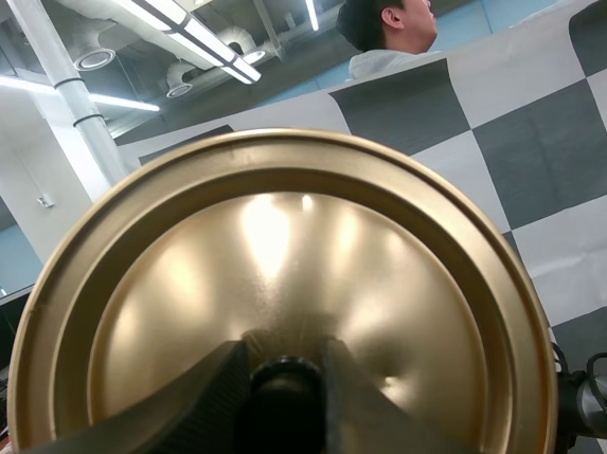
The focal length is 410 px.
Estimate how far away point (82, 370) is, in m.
0.140
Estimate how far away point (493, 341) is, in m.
0.141
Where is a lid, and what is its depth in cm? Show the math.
Position in the image: (281, 240)
Endpoints: (41, 276), (547, 331)
Apparent size = √((547 - 41)² + (331 - 276)²) = 509 px
Actual size ≈ 16.9 cm
Distance = focal length × actual size / apparent size = 410 × 16.9 / 509 = 13.6 cm
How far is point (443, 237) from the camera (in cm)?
14.2
